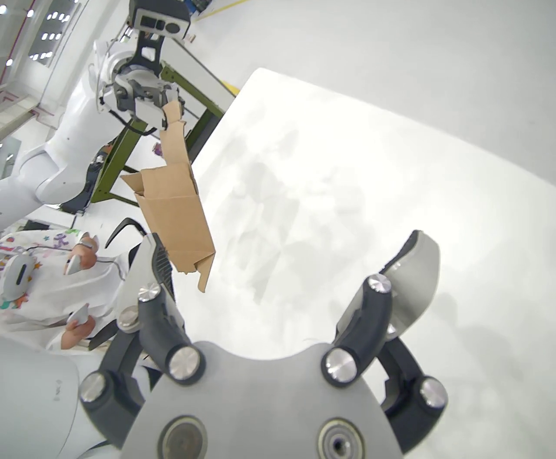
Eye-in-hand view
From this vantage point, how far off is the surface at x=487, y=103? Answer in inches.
27.8 inches.

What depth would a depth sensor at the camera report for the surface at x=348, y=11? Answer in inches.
55.9 inches.

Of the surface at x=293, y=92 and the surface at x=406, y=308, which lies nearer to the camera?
The surface at x=406, y=308.

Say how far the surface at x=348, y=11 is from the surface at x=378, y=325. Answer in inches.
84.3 inches.

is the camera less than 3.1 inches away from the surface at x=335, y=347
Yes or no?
Yes.

